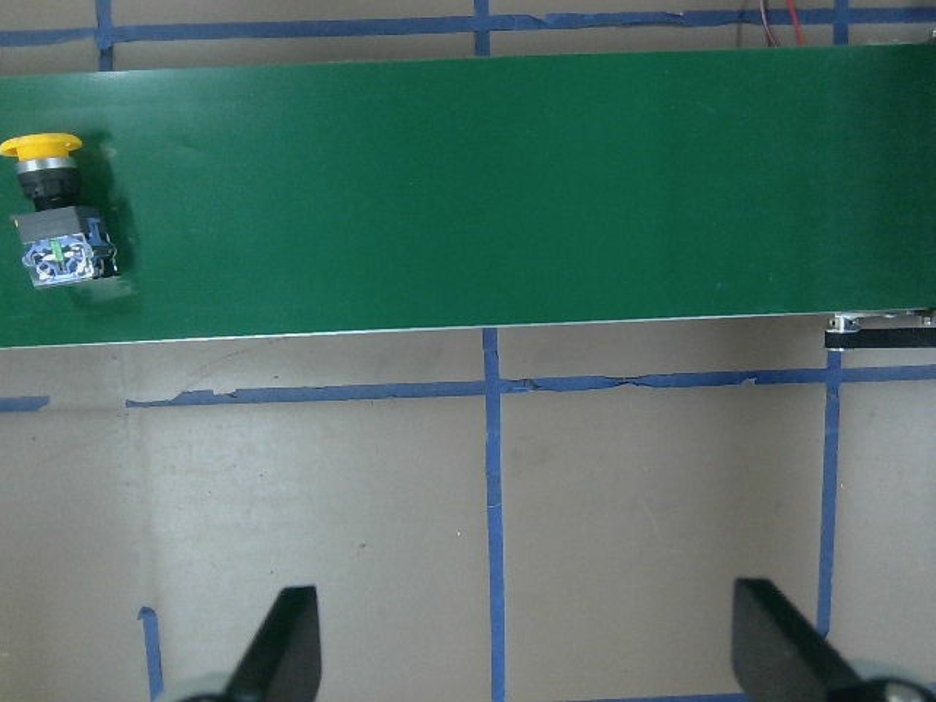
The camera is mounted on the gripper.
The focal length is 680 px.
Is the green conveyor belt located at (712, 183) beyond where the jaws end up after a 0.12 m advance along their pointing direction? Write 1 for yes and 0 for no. 1
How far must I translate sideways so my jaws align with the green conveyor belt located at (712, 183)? Maybe 125 mm to the right.
